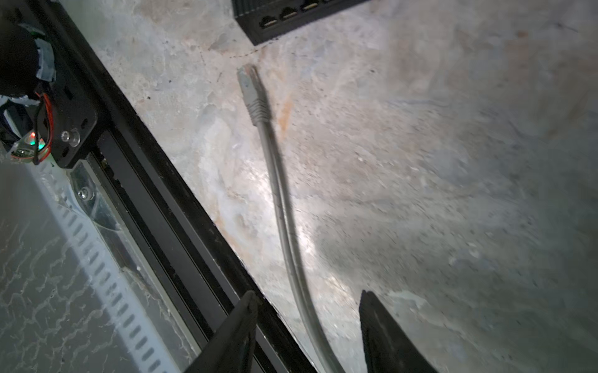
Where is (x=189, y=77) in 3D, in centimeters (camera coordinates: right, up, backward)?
(-10.0, 8.3, -17.6)

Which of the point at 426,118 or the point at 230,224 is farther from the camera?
the point at 230,224

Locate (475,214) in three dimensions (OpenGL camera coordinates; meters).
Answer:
(0.100, -0.017, -0.126)

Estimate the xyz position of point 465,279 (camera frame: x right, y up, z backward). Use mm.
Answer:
(95, -55, -127)

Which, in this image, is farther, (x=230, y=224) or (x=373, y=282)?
(x=230, y=224)

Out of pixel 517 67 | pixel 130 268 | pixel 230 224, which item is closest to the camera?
pixel 517 67

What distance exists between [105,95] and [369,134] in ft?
0.80

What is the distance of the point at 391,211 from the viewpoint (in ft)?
0.45

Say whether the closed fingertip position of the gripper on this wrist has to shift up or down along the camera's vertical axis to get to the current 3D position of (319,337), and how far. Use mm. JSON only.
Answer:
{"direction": "down", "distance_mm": 53}

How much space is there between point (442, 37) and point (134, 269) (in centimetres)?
29.3

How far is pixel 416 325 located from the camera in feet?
0.44

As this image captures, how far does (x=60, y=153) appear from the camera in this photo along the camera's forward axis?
0.20 metres

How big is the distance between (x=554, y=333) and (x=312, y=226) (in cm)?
14.7

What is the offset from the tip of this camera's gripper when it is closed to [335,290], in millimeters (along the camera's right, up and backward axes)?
(20, -20, -53)

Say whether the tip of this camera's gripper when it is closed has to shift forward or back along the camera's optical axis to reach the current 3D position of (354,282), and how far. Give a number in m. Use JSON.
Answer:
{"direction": "forward", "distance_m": 0.050}

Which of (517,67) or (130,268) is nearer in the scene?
(517,67)

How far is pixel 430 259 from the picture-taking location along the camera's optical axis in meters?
0.13

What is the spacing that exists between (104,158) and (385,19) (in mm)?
273

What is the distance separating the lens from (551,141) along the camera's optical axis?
0.12 meters

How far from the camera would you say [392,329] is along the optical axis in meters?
0.07

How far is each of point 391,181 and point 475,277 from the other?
2.82 inches

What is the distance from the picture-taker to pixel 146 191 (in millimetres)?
187

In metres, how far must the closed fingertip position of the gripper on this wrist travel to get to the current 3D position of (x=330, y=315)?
0.07

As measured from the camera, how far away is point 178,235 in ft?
0.59

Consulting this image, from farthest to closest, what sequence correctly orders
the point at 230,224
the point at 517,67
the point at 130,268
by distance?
the point at 130,268 → the point at 230,224 → the point at 517,67

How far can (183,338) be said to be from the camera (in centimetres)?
17.8
